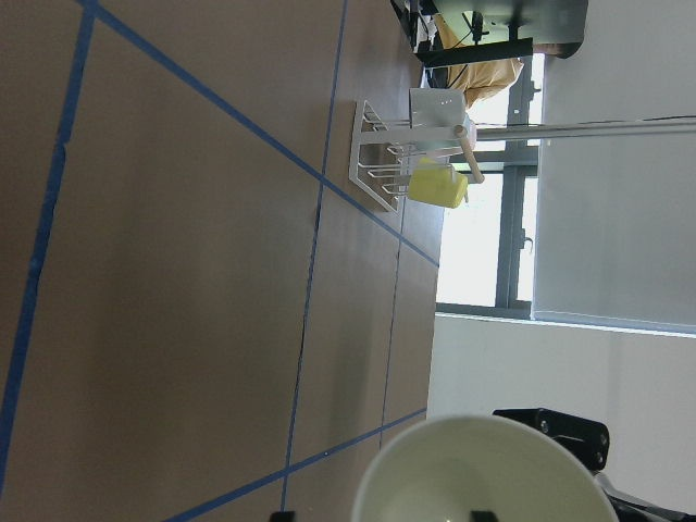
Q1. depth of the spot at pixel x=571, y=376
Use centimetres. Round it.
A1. 237 cm

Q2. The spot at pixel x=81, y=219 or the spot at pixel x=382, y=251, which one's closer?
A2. The spot at pixel x=81, y=219

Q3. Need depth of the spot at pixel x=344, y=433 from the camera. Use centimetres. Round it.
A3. 84 cm

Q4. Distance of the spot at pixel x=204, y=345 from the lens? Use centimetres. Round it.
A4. 49 cm

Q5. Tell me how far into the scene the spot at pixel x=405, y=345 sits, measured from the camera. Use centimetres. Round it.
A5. 116 cm

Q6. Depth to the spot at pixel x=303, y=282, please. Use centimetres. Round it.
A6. 68 cm

